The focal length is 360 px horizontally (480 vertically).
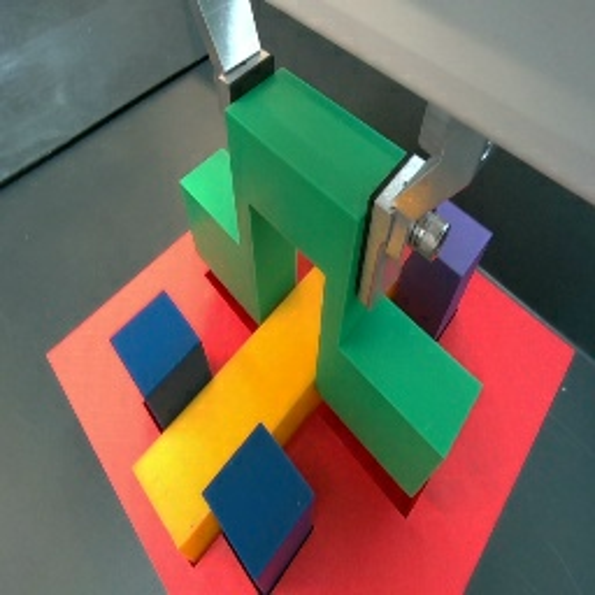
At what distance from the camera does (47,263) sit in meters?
0.320

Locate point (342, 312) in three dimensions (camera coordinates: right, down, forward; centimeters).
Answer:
(1.9, 0.4, 13.6)

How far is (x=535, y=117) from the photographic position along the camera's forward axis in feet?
0.202

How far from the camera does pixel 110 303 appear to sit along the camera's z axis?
0.236 metres

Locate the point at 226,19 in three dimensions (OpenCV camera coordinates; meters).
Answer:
(-0.023, -0.074, 0.129)

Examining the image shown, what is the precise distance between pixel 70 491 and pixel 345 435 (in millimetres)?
182

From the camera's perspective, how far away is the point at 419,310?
0.208 metres

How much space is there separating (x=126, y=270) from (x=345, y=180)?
0.842 feet

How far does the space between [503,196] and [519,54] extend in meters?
0.255

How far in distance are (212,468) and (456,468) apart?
12.5 cm

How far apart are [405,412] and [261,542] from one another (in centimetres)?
6.4

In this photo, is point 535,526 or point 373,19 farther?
point 535,526

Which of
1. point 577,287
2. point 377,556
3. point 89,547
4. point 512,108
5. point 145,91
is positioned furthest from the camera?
point 145,91

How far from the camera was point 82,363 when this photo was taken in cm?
21.7

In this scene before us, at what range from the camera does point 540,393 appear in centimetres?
20.6

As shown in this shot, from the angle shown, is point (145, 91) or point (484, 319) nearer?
point (484, 319)

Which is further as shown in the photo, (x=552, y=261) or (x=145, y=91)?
(x=145, y=91)

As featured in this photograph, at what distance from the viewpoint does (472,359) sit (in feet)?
0.709

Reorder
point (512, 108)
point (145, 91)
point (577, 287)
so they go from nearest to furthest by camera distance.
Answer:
point (512, 108), point (577, 287), point (145, 91)

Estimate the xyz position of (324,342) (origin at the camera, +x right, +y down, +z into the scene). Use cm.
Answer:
(1.5, 1.5, 15.9)

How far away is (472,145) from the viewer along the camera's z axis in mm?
85

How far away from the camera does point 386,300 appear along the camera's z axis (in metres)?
0.162
